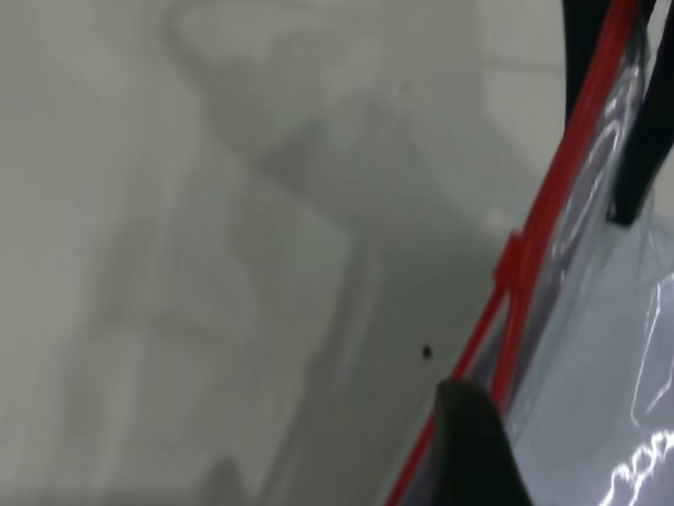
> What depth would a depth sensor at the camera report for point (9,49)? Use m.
0.292
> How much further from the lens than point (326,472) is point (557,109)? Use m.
0.084
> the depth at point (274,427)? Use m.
0.263
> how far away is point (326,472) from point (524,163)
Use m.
0.156
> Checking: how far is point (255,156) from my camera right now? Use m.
0.300
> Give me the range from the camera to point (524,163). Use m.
0.331
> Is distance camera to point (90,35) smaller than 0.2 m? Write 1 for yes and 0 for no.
0
